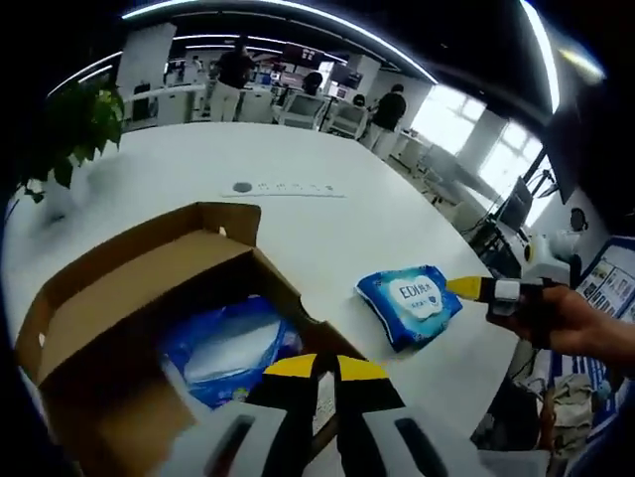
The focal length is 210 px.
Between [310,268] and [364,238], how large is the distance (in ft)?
0.49

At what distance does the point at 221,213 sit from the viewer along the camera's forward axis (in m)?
0.22

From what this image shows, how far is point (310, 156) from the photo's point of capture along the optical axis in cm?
62.0

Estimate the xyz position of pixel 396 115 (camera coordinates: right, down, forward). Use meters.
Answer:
(1.046, -2.170, 2.499)

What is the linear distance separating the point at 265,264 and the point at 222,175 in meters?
0.34

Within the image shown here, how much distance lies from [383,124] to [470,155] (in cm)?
209.1

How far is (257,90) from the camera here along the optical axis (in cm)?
193.1

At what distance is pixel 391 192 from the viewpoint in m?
0.65

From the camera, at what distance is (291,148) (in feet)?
2.04

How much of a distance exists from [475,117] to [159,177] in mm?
4904

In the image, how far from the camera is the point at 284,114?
188.4cm

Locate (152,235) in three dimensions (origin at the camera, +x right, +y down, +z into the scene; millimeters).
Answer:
(-234, -33, 206)

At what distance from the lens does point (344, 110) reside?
250.0 cm

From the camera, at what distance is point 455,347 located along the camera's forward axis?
0.30 metres

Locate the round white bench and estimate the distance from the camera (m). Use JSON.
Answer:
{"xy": [327, 223], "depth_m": 0.401}

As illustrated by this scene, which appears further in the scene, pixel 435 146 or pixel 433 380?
pixel 435 146

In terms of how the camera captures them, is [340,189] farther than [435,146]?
No

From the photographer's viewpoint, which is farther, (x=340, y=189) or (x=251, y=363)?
(x=340, y=189)
